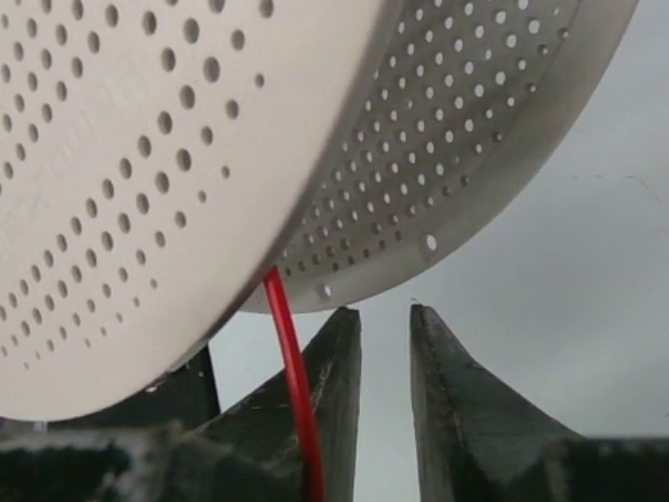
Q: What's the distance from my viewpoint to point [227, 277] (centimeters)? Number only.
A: 7.7
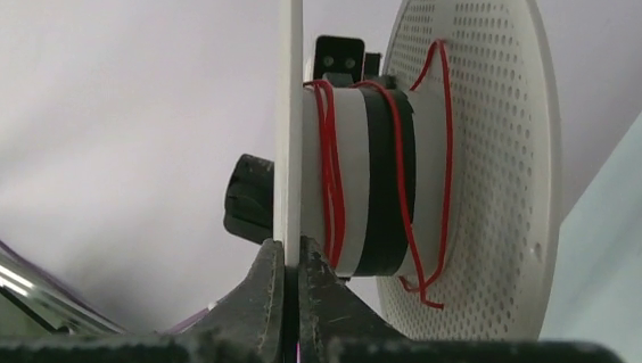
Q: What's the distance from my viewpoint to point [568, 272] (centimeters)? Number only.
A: 61.4
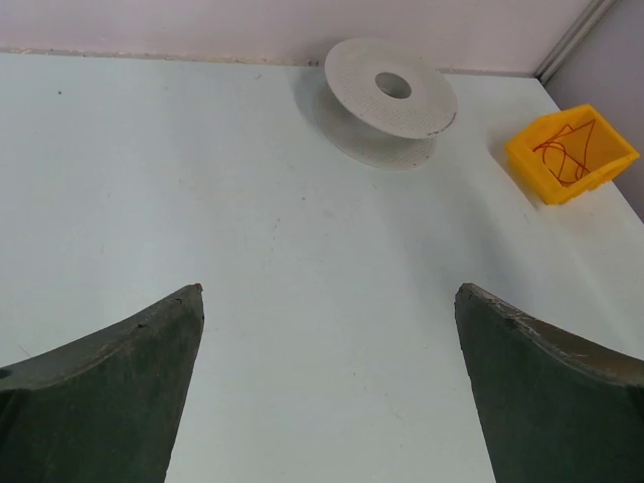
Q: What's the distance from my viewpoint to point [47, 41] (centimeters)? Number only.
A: 55.0
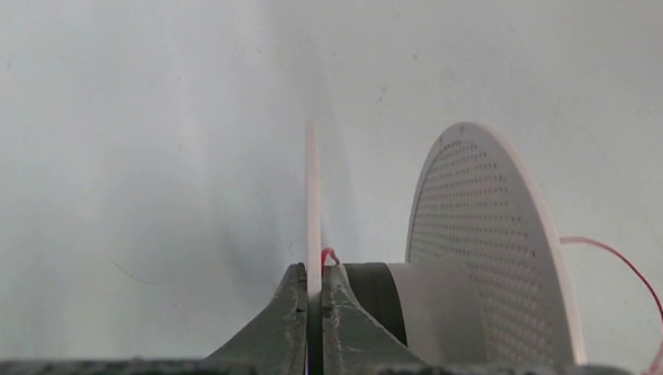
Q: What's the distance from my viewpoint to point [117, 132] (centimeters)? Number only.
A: 41.1
